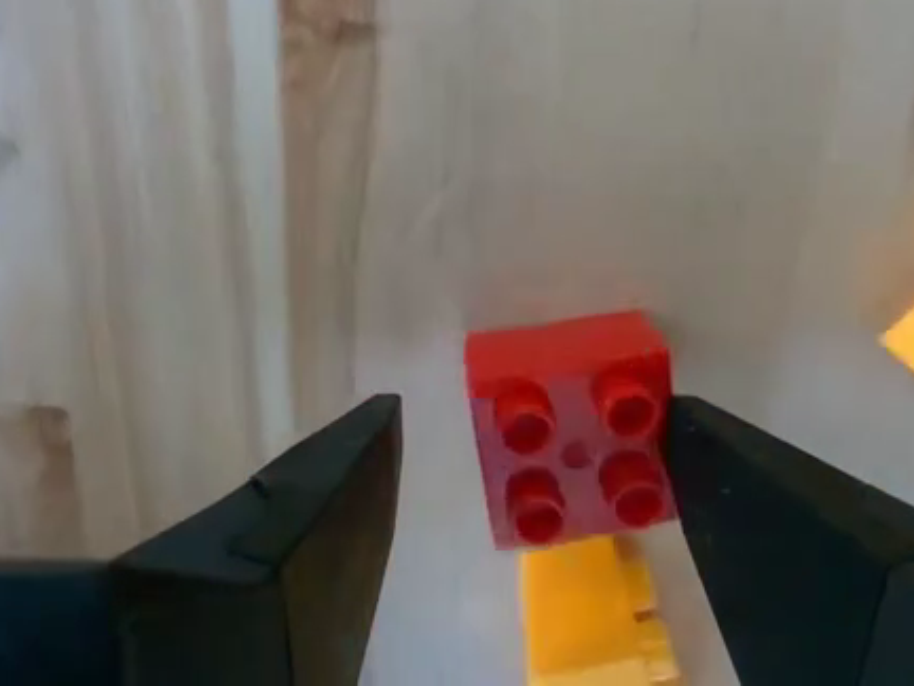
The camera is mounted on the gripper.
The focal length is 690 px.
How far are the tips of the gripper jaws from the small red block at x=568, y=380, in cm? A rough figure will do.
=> 1cm
